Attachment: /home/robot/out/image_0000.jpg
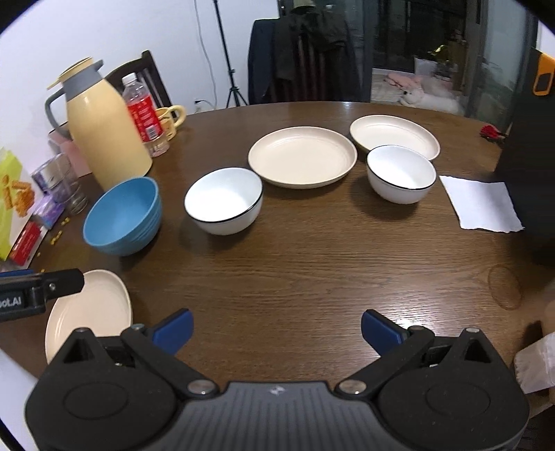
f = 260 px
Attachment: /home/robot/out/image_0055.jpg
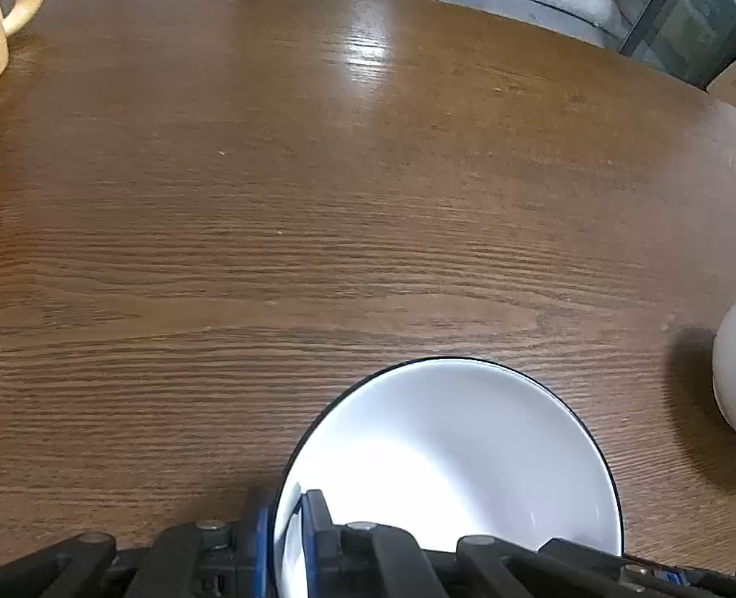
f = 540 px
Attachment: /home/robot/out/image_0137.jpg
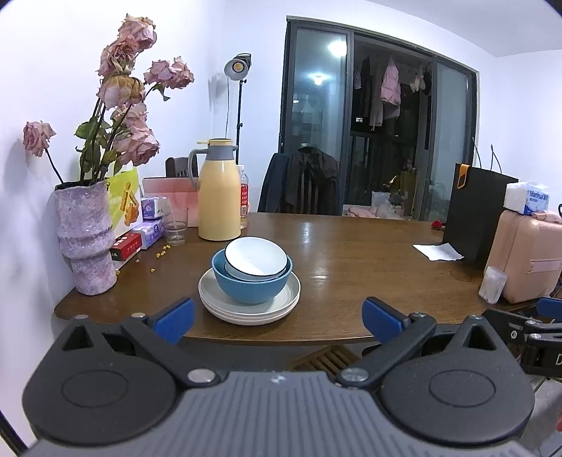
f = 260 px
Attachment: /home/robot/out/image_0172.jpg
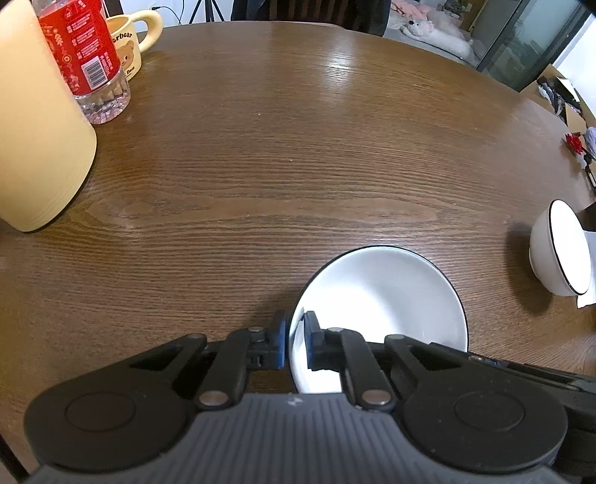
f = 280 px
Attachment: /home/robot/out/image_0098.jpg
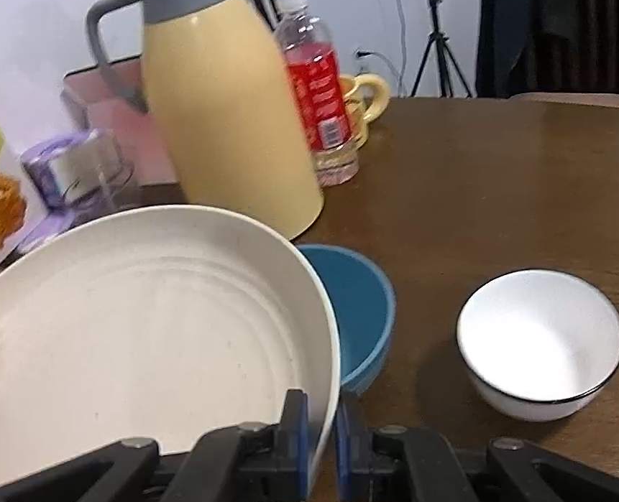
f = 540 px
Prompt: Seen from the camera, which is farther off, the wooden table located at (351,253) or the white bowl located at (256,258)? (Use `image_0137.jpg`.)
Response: wooden table

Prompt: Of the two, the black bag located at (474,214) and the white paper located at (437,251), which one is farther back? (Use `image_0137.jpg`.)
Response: white paper

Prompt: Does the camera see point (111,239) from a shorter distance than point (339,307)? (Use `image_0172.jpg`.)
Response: No.

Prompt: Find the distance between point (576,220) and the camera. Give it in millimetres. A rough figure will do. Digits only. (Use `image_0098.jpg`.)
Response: 477

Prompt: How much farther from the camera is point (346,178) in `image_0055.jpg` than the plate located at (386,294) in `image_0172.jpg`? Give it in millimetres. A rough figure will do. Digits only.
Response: 135

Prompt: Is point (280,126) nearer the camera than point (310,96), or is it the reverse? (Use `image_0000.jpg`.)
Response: point (280,126)

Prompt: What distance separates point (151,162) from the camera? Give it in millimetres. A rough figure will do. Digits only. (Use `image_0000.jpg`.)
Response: 522

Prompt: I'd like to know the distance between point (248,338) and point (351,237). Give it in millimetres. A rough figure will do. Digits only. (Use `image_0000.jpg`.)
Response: 194

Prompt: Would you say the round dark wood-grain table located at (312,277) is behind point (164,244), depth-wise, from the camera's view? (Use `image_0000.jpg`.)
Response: No.

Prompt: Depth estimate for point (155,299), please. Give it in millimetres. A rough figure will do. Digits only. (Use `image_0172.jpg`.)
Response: 183

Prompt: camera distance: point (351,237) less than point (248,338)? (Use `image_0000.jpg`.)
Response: No.

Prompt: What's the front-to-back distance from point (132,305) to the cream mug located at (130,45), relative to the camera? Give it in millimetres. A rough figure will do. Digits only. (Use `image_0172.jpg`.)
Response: 39

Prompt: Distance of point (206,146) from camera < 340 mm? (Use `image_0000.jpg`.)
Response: No.

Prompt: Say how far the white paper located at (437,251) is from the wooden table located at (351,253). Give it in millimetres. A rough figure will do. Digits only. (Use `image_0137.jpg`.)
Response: 345

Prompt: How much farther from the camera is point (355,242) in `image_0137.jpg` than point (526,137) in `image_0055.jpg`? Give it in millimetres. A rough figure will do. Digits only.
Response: 494

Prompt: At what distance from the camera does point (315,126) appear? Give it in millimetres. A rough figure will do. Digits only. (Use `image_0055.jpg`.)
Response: 323

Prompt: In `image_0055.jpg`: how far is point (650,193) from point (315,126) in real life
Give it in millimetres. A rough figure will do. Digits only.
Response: 270

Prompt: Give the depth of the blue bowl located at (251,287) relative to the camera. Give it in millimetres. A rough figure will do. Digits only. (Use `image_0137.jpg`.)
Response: 427

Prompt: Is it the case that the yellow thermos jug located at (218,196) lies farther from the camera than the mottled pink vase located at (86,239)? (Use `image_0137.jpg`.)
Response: Yes.

